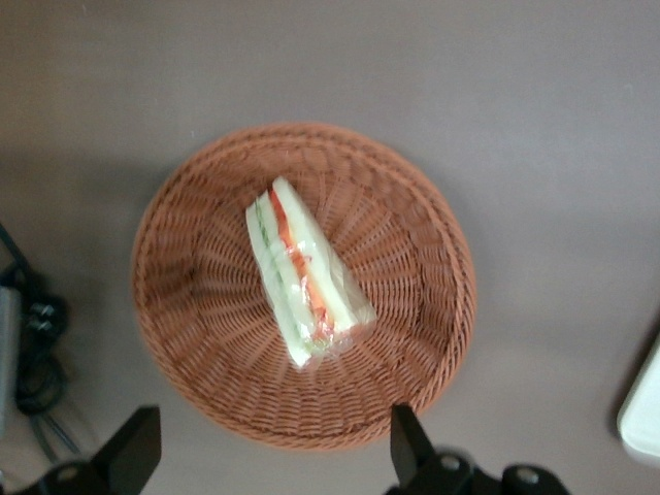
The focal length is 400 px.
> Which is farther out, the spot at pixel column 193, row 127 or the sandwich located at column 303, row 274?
The spot at pixel column 193, row 127.
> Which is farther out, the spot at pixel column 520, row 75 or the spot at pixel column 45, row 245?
The spot at pixel column 45, row 245.
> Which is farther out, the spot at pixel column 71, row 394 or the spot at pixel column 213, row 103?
The spot at pixel column 71, row 394.
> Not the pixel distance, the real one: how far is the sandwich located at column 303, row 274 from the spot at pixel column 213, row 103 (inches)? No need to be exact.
About 8 in.
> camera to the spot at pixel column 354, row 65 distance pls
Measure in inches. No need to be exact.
About 13 in.
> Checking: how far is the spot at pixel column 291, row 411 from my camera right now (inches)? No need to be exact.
About 15 in.
